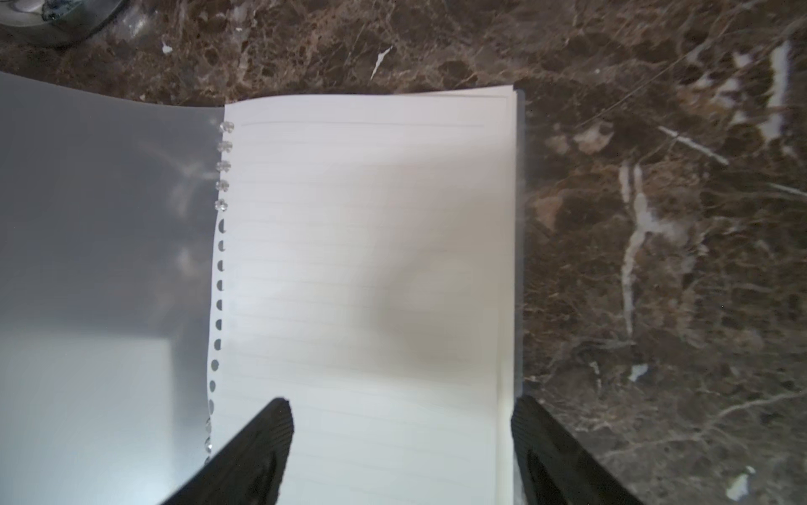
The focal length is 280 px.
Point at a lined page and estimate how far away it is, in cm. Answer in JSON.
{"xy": [365, 232], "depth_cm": 14.4}
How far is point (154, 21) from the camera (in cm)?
17.4
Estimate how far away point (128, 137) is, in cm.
17.4
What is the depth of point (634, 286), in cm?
12.4
